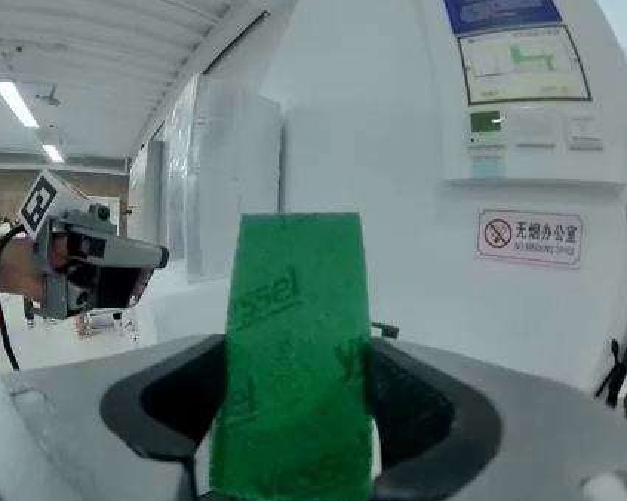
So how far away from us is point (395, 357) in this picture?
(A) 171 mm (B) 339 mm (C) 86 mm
(C)
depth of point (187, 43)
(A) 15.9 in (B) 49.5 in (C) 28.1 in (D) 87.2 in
(B)
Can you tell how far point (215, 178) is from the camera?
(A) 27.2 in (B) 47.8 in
(A)
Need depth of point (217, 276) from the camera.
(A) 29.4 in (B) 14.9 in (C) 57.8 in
(A)
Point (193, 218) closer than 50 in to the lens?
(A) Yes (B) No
(A)
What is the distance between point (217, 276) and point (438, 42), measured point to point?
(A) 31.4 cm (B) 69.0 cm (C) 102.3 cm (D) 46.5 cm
(C)
